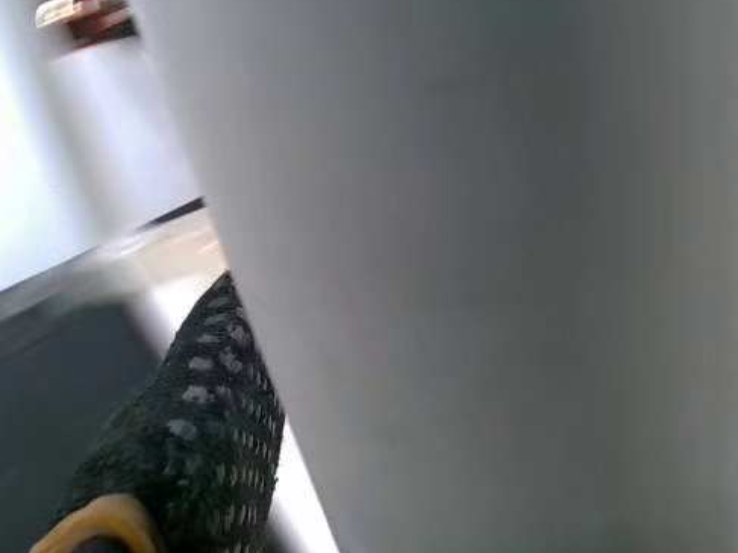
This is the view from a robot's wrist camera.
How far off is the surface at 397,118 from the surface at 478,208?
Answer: I'd say 9 mm.
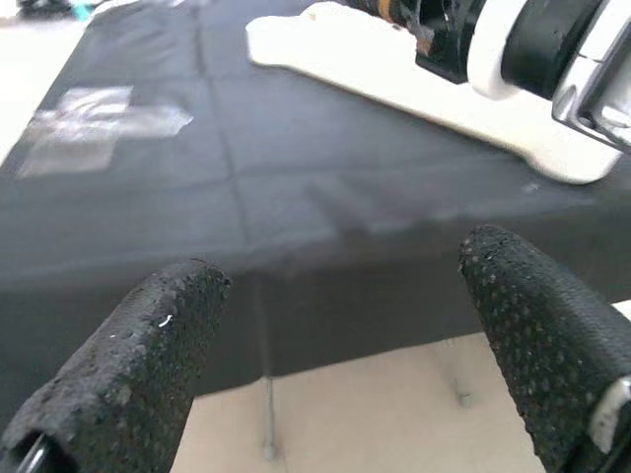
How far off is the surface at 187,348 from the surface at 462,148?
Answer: I'd say 304 mm.
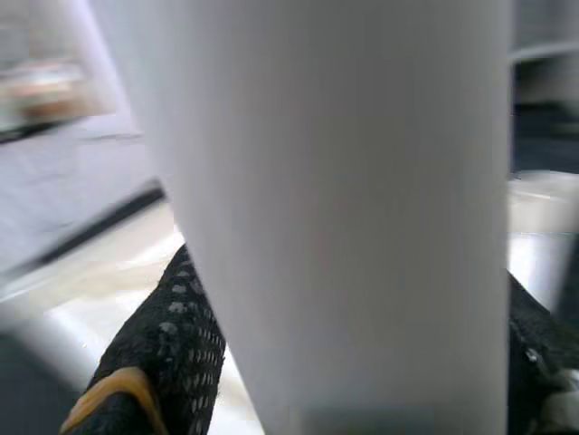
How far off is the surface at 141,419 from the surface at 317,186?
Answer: I'd say 42 mm.
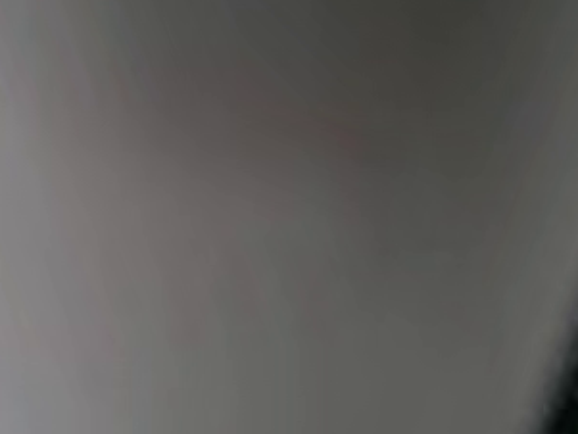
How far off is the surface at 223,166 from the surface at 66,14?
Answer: I'd say 13 mm.
